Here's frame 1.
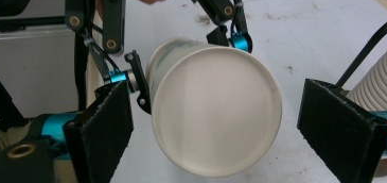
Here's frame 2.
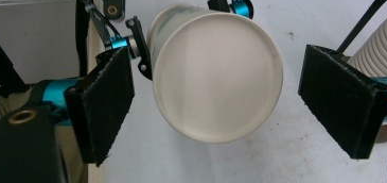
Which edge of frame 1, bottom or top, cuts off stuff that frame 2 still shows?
bottom
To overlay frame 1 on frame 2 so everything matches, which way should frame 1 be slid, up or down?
up
